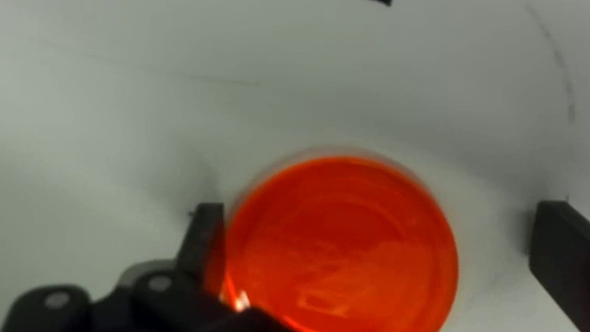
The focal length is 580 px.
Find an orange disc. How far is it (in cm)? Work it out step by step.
Position in the image: (339, 237)
Edges: (242, 203), (451, 302)
Span in pixels = sqrt((451 - 242)^2 + (302 - 203)^2) = 231 px
Actual span ≈ 6.5 cm
Depth = focal length * actual span / span in pixels = 580 * 6.5 / 231 = 16.3 cm
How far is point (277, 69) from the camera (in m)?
0.15
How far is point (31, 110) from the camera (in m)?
0.16
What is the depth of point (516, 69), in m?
0.15
